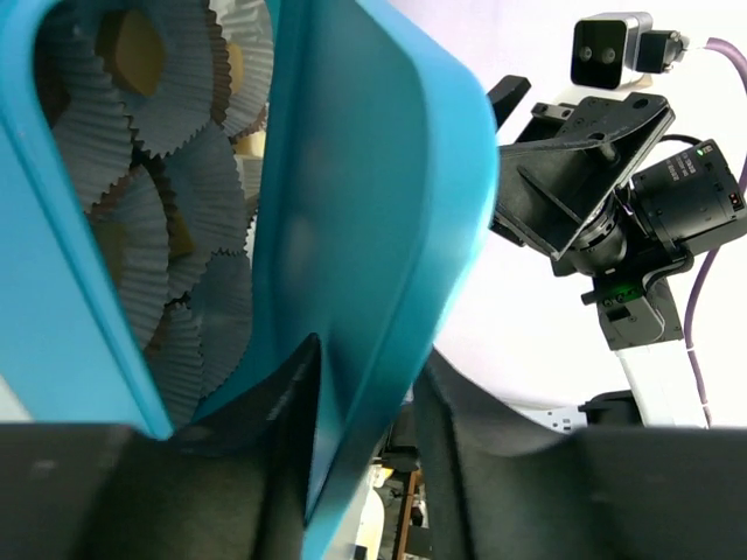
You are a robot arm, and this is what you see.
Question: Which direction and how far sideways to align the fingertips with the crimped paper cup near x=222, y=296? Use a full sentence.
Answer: Taken left-right from the claw, the crimped paper cup near x=222, y=296 is located 8.0 centimeters left.

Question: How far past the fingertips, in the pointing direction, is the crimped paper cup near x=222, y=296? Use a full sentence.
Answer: Along the gripper's pointing direction, the crimped paper cup near x=222, y=296 lies ahead of the fingertips by 7.4 centimeters.

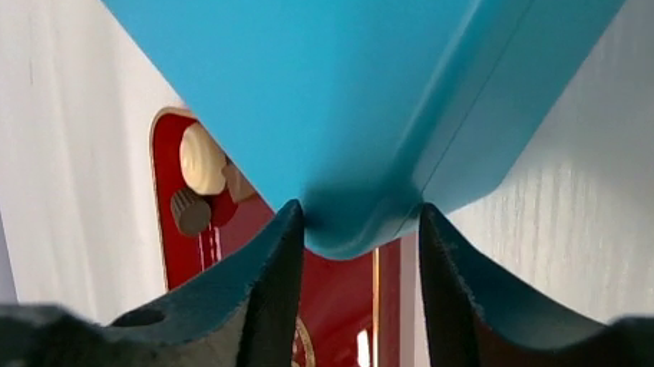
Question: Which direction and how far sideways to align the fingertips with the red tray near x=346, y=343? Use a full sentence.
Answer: Taken left-right from the claw, the red tray is located 0.9 centimeters left.

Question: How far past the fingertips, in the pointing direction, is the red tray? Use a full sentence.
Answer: Along the gripper's pointing direction, the red tray lies ahead of the fingertips by 1.3 centimeters.

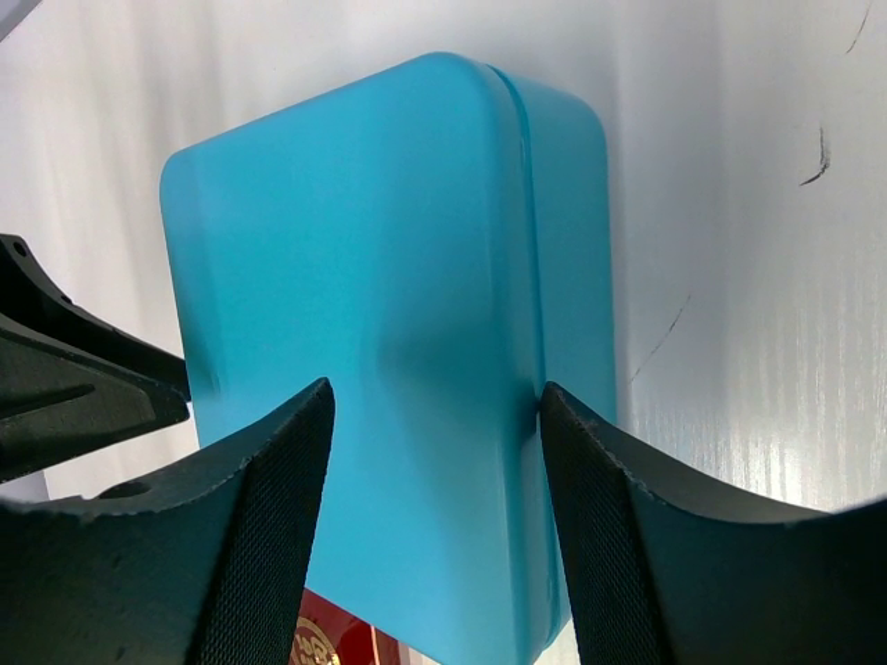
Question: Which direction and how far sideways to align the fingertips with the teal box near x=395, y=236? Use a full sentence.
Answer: Taken left-right from the claw, the teal box is located 1.2 centimeters left.

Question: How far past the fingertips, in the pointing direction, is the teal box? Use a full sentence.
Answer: Along the gripper's pointing direction, the teal box lies ahead of the fingertips by 3.7 centimeters.

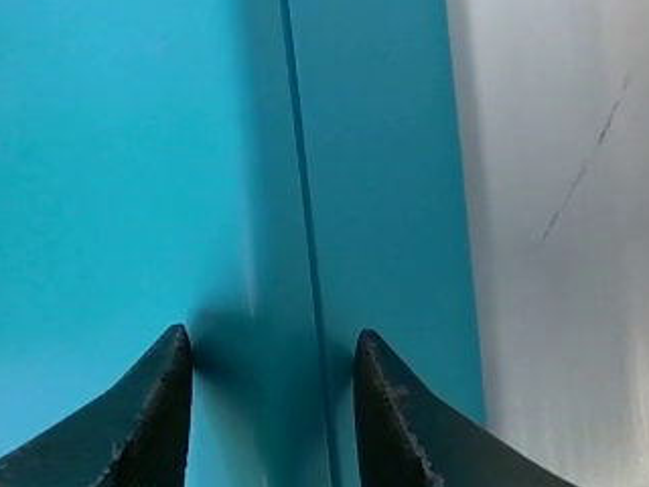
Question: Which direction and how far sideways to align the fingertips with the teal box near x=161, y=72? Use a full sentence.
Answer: Taken left-right from the claw, the teal box is located 2.2 centimeters left.

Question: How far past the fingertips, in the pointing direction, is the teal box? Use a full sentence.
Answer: Along the gripper's pointing direction, the teal box lies ahead of the fingertips by 4.2 centimeters.

